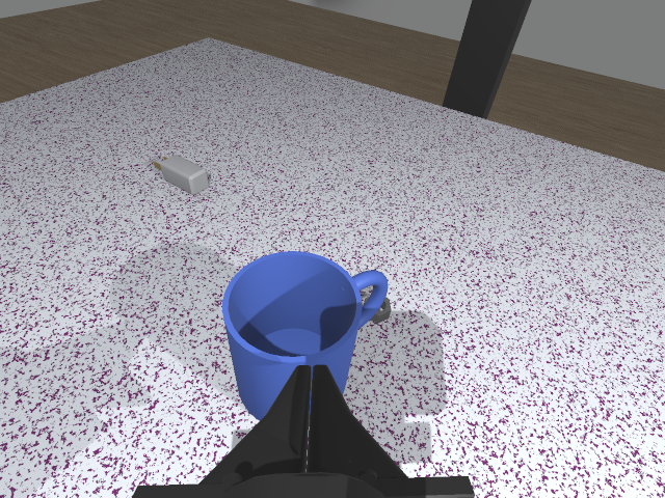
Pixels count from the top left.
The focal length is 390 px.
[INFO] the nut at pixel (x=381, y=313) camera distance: 29.1 cm.
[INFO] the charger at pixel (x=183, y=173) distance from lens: 37.9 cm.
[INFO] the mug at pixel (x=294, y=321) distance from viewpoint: 27.7 cm.
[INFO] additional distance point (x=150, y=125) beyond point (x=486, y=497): 26.9 cm.
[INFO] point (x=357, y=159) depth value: 46.7 cm.
